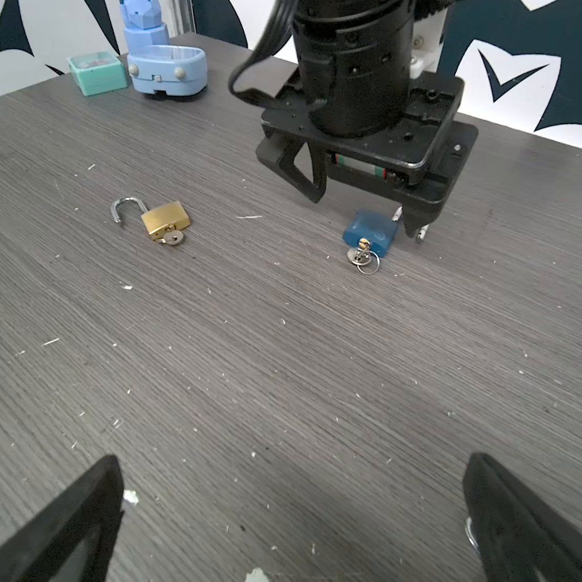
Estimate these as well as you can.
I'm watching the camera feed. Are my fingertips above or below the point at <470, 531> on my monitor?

above

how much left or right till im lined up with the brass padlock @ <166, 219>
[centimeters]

left 10.9 centimeters

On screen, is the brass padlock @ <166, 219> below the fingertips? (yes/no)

no

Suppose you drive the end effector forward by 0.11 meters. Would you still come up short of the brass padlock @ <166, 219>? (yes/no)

yes

